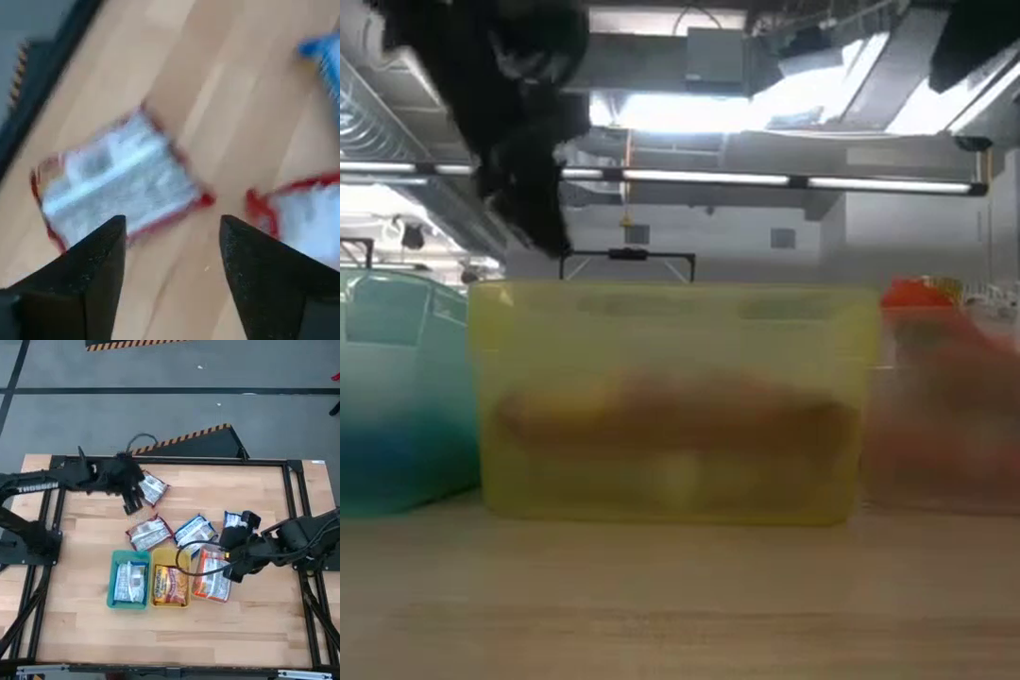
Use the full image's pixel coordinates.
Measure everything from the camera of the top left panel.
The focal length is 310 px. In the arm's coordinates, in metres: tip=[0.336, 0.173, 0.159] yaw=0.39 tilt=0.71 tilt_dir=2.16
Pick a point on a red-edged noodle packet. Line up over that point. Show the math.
Red-edged noodle packet: pixel (117, 180)
Spot straight below the gripper: (190, 260)
Gap right in the image ≈ -0.056 m
Gap up in the image ≈ 0.064 m
Image right, in the arm's axes = (cos(yaw), sin(yaw)) = (cos(0.39), sin(0.39)) = (0.925, 0.380)
Image up, in the arm's axes = (-sin(yaw), cos(yaw)) = (-0.380, 0.925)
Move = gap right × image right + gap up × image up = -0.056 × (0.925, 0.380) + 0.064 × (-0.380, 0.925) = (-0.076, 0.038) m
Goal = tip + move = (0.336, 0.173) + (-0.076, 0.038) = (0.260, 0.211) m
Length of the move = √((-0.076)² + 0.038²) = 0.085 m
Already lined up (within 0.02 m)? 0.085 ≥ 0.02, so no
